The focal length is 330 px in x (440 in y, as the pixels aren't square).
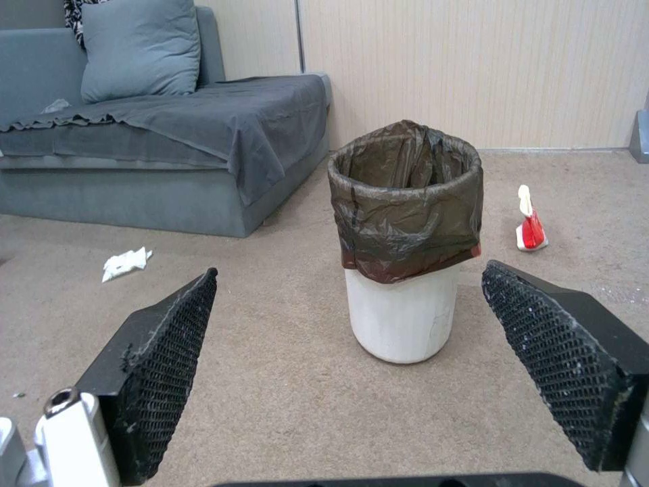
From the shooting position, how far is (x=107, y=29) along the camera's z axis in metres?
1.488

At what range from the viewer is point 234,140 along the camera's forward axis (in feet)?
2.959

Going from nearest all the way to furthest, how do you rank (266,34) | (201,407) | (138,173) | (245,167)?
(201,407) → (245,167) → (138,173) → (266,34)

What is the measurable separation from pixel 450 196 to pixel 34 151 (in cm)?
144.0

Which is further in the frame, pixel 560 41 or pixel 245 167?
pixel 560 41

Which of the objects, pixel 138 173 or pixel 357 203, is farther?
pixel 138 173

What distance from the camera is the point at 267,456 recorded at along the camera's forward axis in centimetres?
49.2

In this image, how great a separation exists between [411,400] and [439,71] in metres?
1.141

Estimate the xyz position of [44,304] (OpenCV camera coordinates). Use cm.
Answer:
(-73.8, 11.3, 86.7)

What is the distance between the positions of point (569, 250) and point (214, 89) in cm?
134.1

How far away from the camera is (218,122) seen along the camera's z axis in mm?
916

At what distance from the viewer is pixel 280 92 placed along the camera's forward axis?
115.3cm

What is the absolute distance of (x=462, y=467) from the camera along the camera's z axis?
448 mm

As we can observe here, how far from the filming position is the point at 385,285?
20.91 inches

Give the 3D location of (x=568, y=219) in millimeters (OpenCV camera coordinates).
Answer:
(686, -58, 926)

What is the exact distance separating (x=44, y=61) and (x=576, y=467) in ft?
7.017

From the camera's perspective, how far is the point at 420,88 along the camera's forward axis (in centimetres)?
140.2

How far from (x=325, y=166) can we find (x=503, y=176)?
717 mm

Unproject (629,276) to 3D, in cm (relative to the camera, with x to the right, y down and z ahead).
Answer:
(66.0, 4.9, 71.4)

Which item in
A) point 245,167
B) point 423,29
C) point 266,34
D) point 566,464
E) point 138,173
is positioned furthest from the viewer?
point 266,34

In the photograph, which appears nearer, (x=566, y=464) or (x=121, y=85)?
(x=566, y=464)

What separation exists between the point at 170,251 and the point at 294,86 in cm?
60.9

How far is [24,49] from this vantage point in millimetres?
1467
